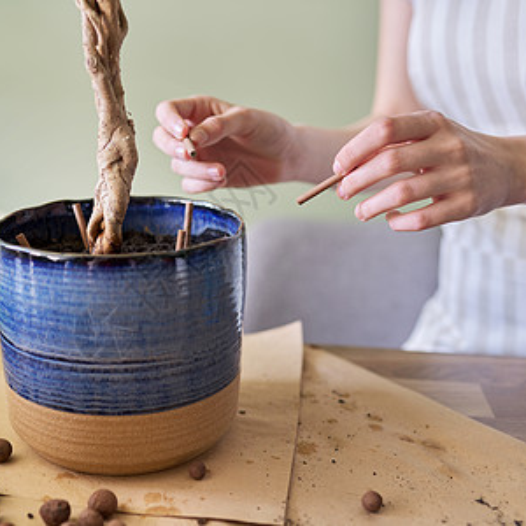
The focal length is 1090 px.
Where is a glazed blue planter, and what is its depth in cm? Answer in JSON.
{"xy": [120, 311], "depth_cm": 71.9}
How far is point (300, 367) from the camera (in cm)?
94.0
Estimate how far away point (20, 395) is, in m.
0.775
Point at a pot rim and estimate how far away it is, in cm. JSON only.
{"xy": [118, 256], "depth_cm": 71.0}
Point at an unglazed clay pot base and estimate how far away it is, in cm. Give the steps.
Location: (123, 433)
Edge pixels: (23, 439), (227, 430)
Apparent size = √((227 - 23)² + (439 - 430)²) = 204 px
Actual size ≈ 14.1 cm
Depth = focal length × actual size / apparent size = 1090 × 14.1 / 204 = 75.3 cm
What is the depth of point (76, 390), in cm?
74.1
